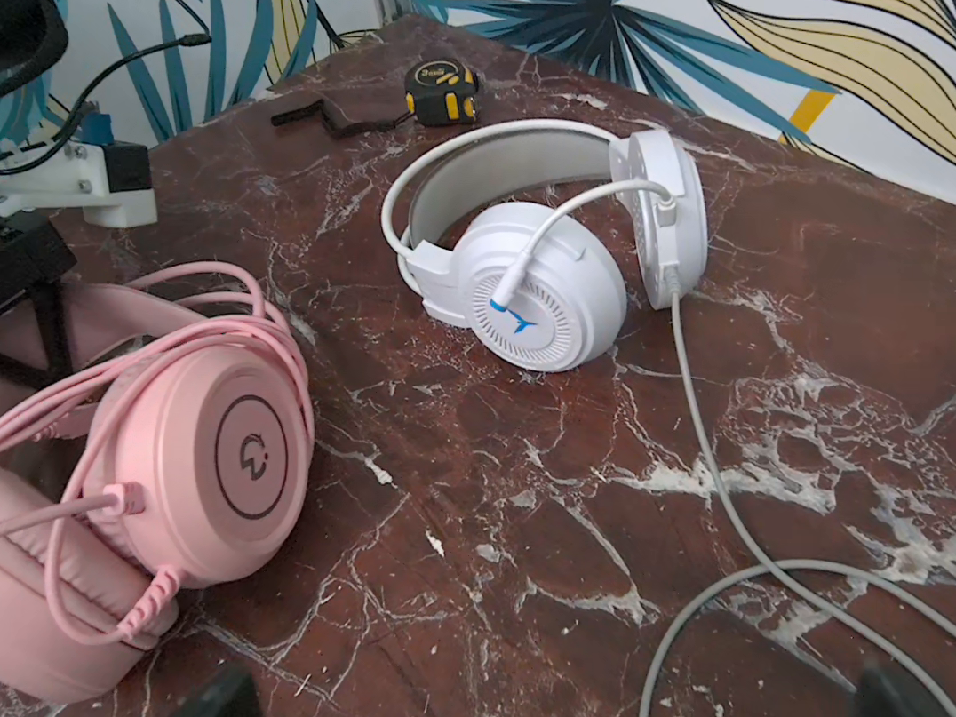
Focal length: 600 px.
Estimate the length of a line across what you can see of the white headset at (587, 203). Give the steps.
Physical span ≈ 17.3 cm
Endpoints: (427, 311), (678, 143)
Apparent span = √((678 - 427)² + (311 - 143)²) = 302 px
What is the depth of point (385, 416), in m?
0.353
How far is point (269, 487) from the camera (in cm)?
27.2
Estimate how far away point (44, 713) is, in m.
0.265
